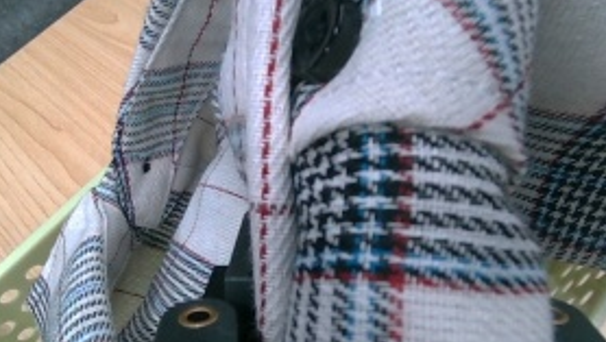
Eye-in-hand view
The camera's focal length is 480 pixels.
Input: Is pixel (9, 25) nearer to the camera than pixel (280, 184), or the other way round?
Output: pixel (280, 184)
Input: Give me the range from the camera to pixel (75, 155). I need it in inches. Round it. Digits only.
Output: 13
Input: What depth does the camera see pixel (94, 129) at in inches? Round it. Digits only.
Output: 13
